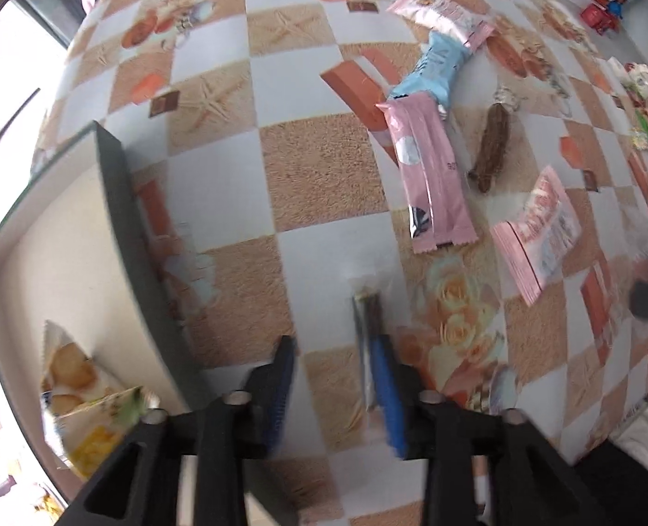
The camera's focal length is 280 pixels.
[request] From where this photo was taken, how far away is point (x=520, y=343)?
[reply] 5.9 inches.
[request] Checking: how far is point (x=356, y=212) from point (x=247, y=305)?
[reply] 3.1 inches.
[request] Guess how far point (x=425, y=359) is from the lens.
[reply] 5.9 inches.
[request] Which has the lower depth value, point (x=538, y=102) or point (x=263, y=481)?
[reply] Point (x=263, y=481).
